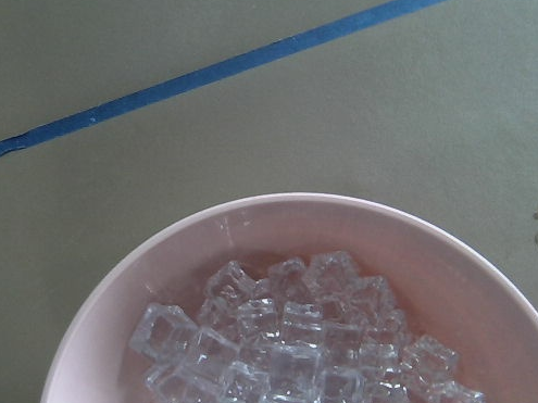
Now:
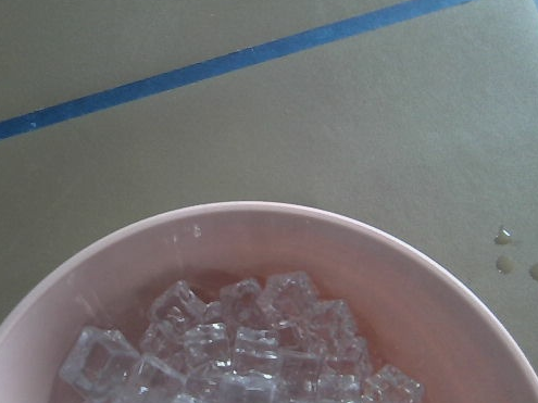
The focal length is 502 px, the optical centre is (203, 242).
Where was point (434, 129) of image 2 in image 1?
[473, 108]
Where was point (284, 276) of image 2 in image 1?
[326, 255]
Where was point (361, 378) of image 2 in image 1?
[399, 347]
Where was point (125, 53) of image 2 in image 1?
[174, 48]
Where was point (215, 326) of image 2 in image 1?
[264, 301]
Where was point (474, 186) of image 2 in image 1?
[513, 163]
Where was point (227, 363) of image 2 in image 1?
[276, 334]
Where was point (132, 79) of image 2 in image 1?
[181, 73]
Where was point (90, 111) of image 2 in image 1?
[144, 105]
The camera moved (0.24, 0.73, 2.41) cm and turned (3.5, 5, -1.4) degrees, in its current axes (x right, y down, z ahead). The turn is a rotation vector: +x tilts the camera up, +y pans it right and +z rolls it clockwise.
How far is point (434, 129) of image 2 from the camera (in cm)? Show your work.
In image 1: (473, 108)
Lens distortion: small
Corrected for the turn = (473, 108) rotated by (-3.5, -5, 1.4) degrees = (418, 151)
Parallax in y = 151 - 129 = 22 px
Pixels from centre = 151 - 242 = -91 px
Depth = (focal length * move down - pixels from centre * move ahead) / parallax = (502 * 0.73 - (-91) * 2.41) / 22 = (366.46 - (-219.31)) / 22 = 585.77 / 22 = 26.6 cm
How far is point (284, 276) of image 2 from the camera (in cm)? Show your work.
In image 1: (326, 255)
Lens distortion: small
Corrected for the turn = (326, 255) rotated by (-3.5, -5, 1.4) degrees = (280, 288)
Parallax in y = 288 - 276 = 12 px
Pixels from centre = 288 - 242 = 46 px
Depth = (focal length * move down - pixels from centre * move ahead) / parallax = (502 * 0.73 - 46 * 2.41) / 12 = (366.46 - 110.86) / 12 = 255.6 / 12 = 21.3 cm
